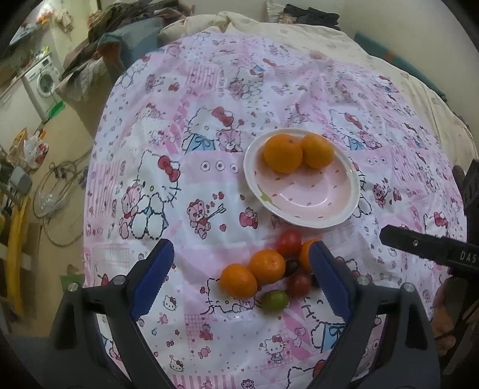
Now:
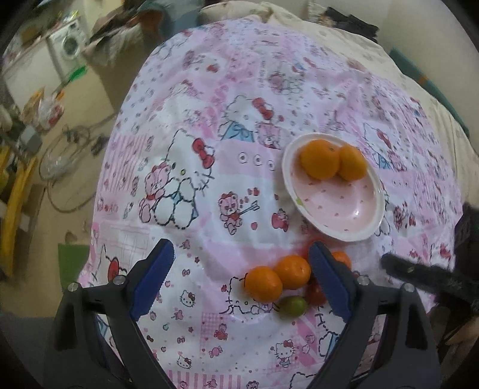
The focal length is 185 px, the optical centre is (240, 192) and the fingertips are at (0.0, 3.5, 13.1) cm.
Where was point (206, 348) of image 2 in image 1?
[194, 349]
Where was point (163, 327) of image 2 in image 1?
[152, 332]
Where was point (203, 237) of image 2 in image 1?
[175, 245]
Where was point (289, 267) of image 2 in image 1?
[260, 262]
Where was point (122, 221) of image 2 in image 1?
[107, 241]
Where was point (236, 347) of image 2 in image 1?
[224, 346]
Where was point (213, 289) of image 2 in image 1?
[192, 292]
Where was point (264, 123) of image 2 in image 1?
[225, 130]
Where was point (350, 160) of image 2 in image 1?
[314, 149]
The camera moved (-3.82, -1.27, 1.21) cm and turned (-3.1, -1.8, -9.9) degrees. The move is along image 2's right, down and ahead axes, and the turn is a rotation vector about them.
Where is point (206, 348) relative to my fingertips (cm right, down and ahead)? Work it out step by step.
In image 1: (194, 349)
Lens distortion: too large to triangulate
Depth by eye ≈ 14.5 cm
Right of the camera ≈ -3.8 cm
Down from the camera ≈ 17.1 cm
From the fingertips = (right, down, depth) - fingertips = (-3.8, 17.1, 14.5) - (0.0, 3.5, 13.1) = (-3.8, 13.6, 1.4) cm
Would the fingertips close on that exact spot? no
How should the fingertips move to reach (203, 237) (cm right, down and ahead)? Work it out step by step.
In image 1: (175, 245)
Lens distortion: too large to triangulate
Depth by eye ≈ 19.7 cm
Right of the camera ≈ -4.1 cm
Down from the camera ≈ 5.0 cm
From the fingertips = (right, down, depth) - fingertips = (-4.1, 5.0, 19.7) - (0.0, 3.5, 13.1) = (-4.1, 1.5, 6.6) cm
Would the fingertips close on that exact spot? no
